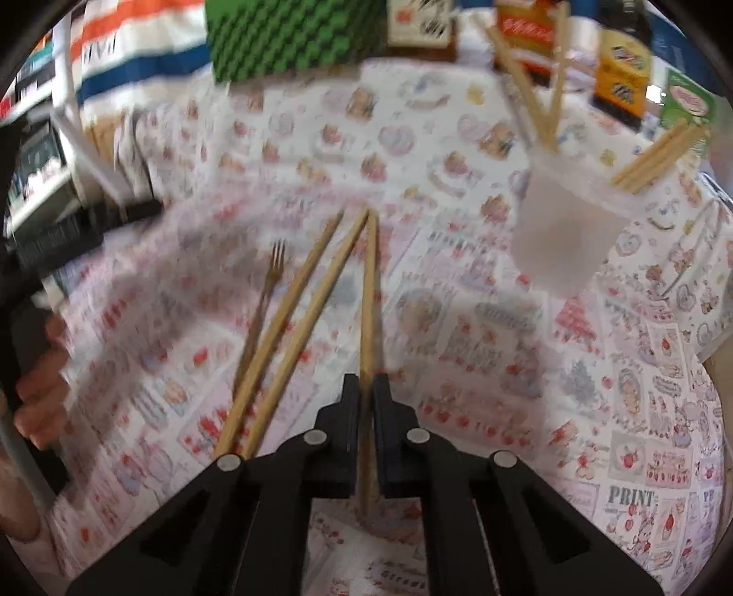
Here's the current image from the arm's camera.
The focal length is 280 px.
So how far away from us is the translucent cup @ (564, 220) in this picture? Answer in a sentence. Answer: It's 14.4 cm away.
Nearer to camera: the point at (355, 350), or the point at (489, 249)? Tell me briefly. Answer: The point at (355, 350), by the look of it.
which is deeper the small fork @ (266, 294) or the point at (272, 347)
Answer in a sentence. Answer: The more distant is the small fork @ (266, 294).
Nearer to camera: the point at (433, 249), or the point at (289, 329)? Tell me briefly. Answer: The point at (289, 329).
